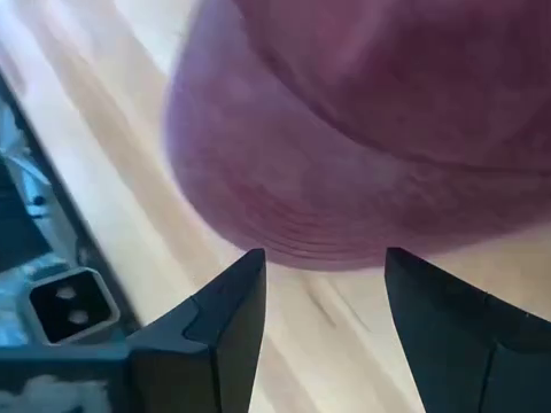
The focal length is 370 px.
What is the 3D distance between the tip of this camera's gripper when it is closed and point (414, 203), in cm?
3.7

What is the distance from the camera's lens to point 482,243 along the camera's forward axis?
11.2cm

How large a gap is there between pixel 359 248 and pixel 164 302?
0.467ft

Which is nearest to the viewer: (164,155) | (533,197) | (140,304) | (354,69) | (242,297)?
(242,297)

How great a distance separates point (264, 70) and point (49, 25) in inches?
8.13

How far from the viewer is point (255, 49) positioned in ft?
0.490

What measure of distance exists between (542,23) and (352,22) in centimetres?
5.5

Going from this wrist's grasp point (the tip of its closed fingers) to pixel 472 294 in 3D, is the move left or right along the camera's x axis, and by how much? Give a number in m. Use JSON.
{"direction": "right", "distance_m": 0.022}

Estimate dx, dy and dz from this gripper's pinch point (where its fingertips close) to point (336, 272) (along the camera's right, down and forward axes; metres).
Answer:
(0.007, 0.008, 0.040)

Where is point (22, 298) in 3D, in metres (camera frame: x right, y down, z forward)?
(-0.149, 0.055, 0.229)

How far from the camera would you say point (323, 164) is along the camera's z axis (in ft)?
0.457

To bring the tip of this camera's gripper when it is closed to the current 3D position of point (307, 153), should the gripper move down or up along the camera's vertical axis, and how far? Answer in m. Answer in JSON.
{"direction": "up", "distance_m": 0.039}

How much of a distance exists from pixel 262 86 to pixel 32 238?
249.4cm

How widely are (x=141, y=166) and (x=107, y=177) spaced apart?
0.139 ft

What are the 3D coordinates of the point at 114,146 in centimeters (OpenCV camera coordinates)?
(-10.0, -3.8, 23.9)

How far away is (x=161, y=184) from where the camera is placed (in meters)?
0.215

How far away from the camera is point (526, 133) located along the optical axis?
0.100 meters

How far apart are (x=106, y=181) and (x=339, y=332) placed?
184 millimetres

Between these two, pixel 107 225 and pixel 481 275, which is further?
pixel 107 225

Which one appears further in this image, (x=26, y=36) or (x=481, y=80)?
(x=26, y=36)

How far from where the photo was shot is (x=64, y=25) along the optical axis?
25.6 centimetres

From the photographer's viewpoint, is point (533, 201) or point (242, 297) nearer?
point (242, 297)

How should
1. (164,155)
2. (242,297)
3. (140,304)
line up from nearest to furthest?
(242,297)
(164,155)
(140,304)

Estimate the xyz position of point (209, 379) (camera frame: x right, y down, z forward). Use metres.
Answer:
(-0.010, 0.027, 0.059)

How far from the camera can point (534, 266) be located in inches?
4.08

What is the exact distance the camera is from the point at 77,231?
0.953ft

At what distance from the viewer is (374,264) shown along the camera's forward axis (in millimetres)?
136
